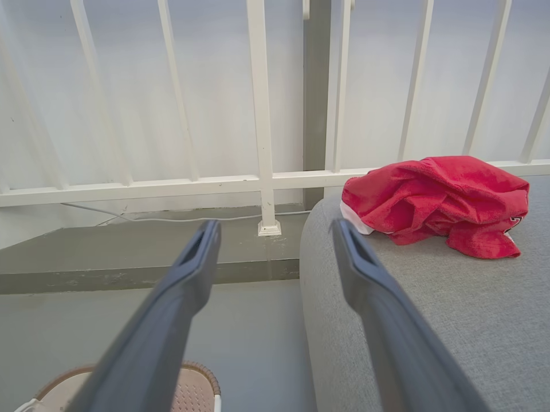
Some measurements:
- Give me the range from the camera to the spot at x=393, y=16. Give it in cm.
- 82.8 cm.
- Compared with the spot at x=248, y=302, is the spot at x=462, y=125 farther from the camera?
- Yes.
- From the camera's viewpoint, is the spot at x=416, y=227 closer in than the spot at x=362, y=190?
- Yes.
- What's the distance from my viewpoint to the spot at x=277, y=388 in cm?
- 54.1 cm.
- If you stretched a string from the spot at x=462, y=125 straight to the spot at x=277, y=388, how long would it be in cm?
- 102.8 cm.
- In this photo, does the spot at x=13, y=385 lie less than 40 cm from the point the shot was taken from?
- No.
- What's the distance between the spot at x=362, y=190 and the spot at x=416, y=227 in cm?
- 8.2 cm.
